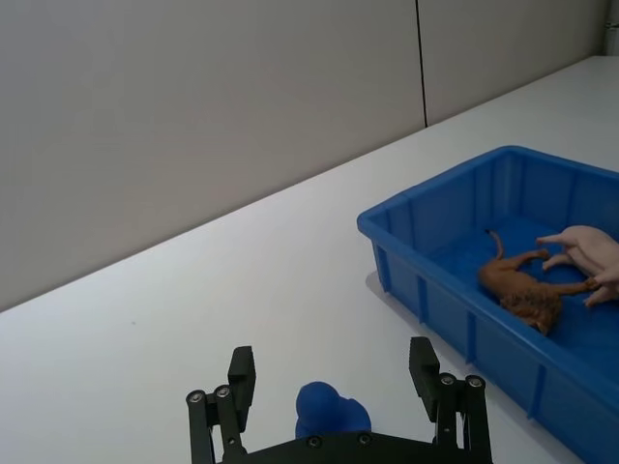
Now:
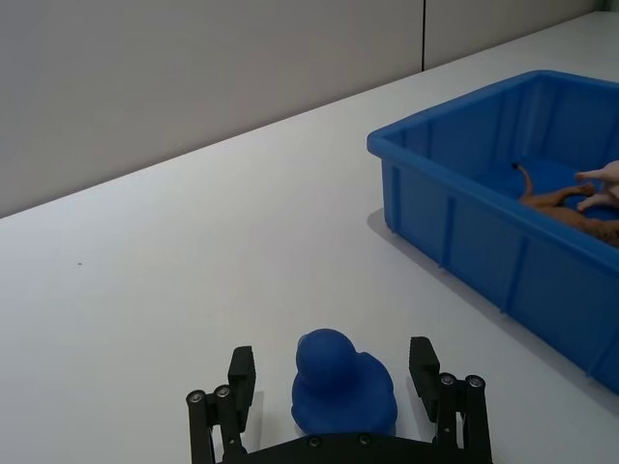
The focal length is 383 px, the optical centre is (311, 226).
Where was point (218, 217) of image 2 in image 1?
[243, 280]
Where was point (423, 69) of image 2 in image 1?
[426, 124]
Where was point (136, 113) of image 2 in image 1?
[176, 190]
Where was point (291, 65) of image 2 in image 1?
[304, 137]
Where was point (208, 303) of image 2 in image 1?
hidden
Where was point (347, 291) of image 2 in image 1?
[345, 345]
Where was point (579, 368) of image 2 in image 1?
[526, 411]
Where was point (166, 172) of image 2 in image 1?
[201, 238]
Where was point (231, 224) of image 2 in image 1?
[254, 287]
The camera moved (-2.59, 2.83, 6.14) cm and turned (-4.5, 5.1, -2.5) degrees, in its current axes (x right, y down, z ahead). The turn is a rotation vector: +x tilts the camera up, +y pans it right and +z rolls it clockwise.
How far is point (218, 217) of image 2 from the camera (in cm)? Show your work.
In image 1: (243, 280)
Lens distortion: small
Without the rotation = (243, 280) rotated by (4.5, -5.1, 2.5) degrees = (206, 247)
Shift in y = 247 − 217 = 30 px
Pixels from centre = 247 − 226 = 21 px
Depth = (focal length × move down − pixels from centre × move ahead) ÷ shift = (383 × 2.83 − 21 × 6.14) ÷ 30 = (1083.89 − 128.94) ÷ 30 = 954.95 ÷ 30 = 31.8 cm
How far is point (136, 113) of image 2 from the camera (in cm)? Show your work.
In image 1: (176, 190)
Lens distortion: small
Without the rotation = (176, 190) rotated by (4.5, -5.1, 2.5) degrees = (137, 151)
Shift in y = 151 − 113 = 38 px
Pixels from centre = 151 − 226 = -75 px
Depth = (focal length × move down − pixels from centre × move ahead) ÷ shift = (383 × 2.83 − (-75) × 6.14) ÷ 38 = (1083.89 − (-460.5)) ÷ 38 = 1544.39 ÷ 38 = 40.6 cm
